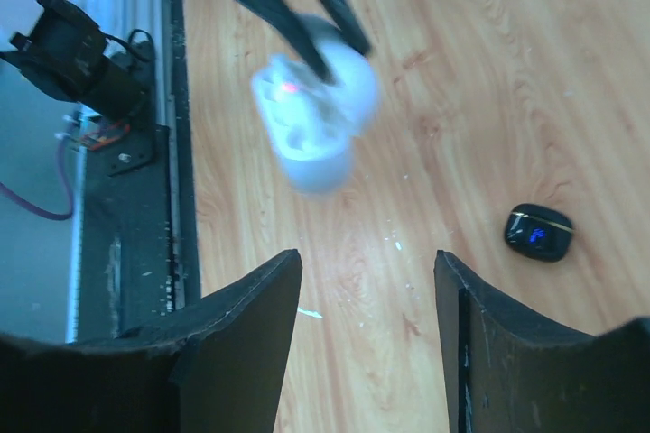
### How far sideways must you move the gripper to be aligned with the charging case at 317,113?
1.3 centimeters to the left

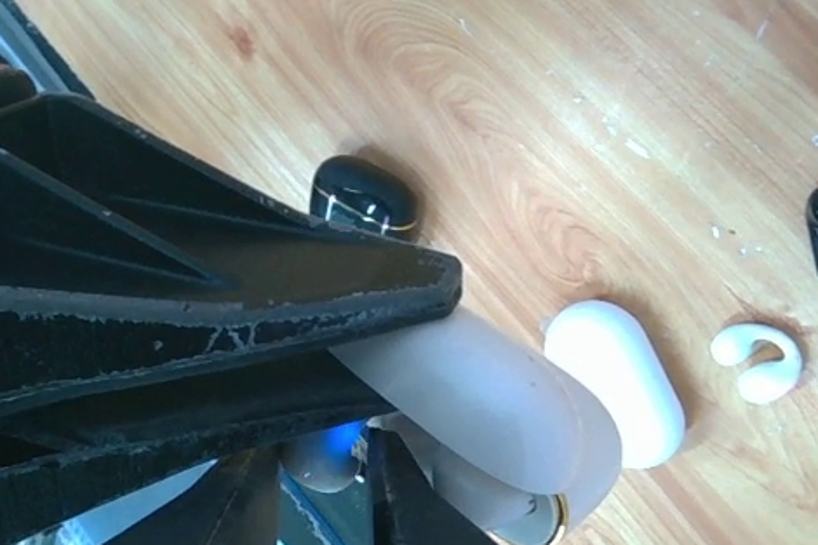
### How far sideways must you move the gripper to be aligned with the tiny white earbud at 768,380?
14.5 centimeters to the right

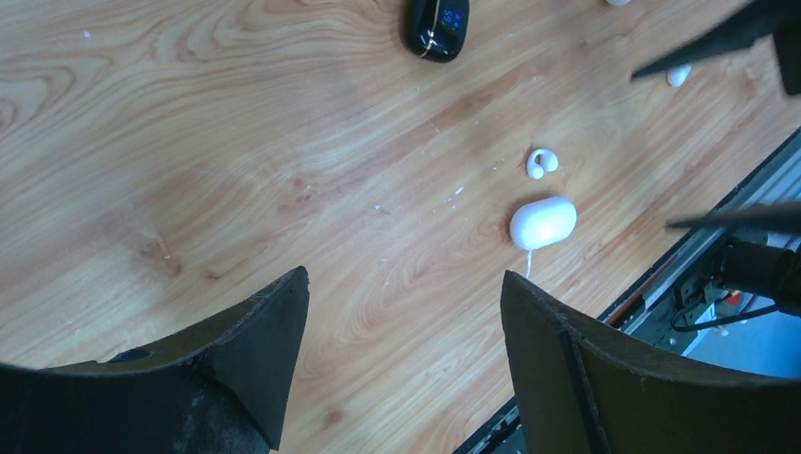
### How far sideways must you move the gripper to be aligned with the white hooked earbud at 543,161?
11.6 centimeters to the right

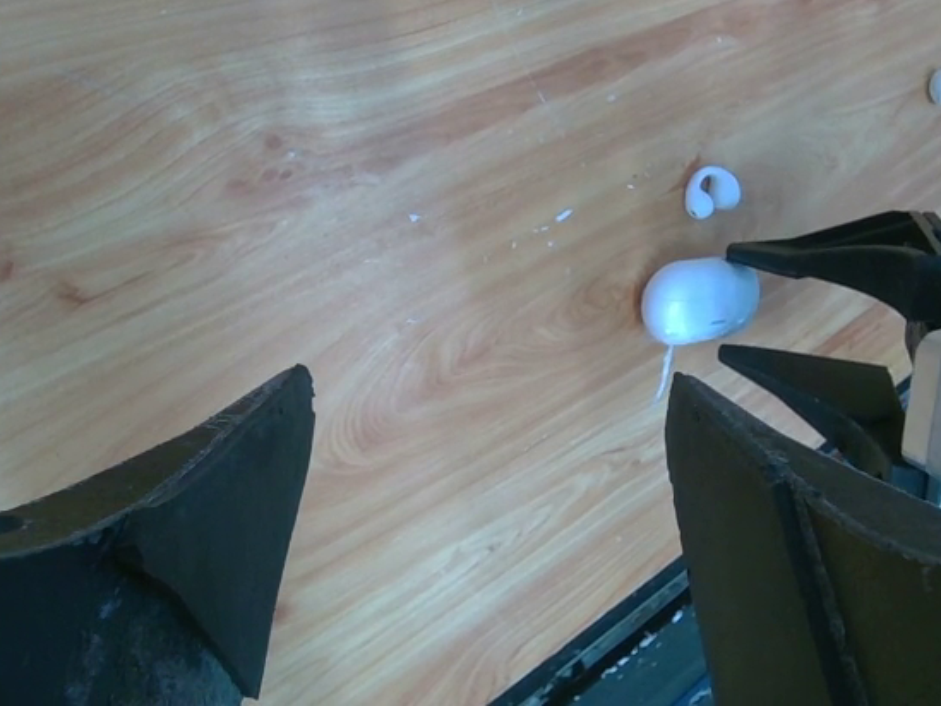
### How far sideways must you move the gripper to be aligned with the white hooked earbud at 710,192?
10.4 centimeters to the right

